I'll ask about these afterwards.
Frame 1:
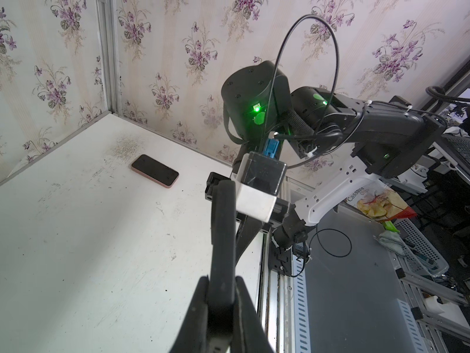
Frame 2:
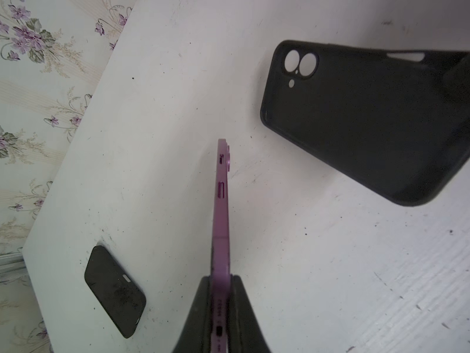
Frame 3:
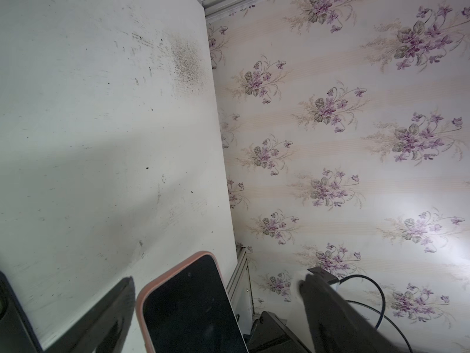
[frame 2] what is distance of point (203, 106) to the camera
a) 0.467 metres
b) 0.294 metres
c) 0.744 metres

b)

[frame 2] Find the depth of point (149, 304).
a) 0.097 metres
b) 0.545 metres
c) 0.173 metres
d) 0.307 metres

d)

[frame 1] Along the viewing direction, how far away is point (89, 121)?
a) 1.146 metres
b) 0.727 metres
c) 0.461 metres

b)

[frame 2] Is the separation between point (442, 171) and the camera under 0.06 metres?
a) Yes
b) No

b)

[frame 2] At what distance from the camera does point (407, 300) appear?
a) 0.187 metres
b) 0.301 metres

a)

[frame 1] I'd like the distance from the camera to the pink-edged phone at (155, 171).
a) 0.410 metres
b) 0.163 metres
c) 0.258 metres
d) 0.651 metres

d)

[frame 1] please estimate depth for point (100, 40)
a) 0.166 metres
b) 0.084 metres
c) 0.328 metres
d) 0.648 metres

d)

